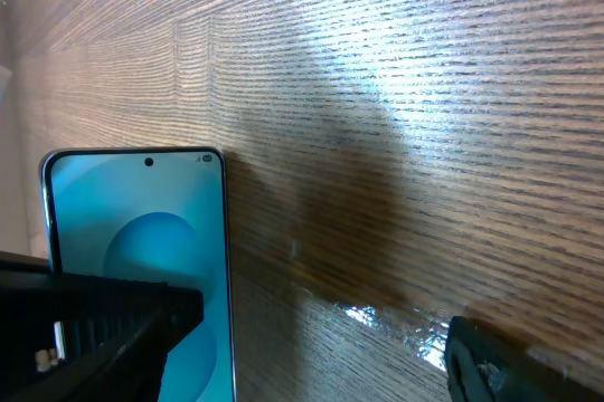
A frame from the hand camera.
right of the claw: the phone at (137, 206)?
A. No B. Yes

A

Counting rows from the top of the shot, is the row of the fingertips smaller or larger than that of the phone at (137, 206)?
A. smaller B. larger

B

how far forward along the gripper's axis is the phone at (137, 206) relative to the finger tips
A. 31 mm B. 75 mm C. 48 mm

C

